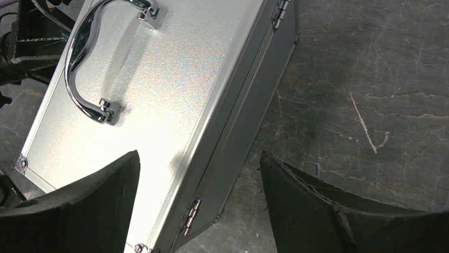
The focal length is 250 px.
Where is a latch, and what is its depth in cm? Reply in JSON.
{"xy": [193, 211], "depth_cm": 20.5}
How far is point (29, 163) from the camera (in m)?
0.217
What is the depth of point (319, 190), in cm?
8.8
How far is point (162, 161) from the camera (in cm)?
17.4
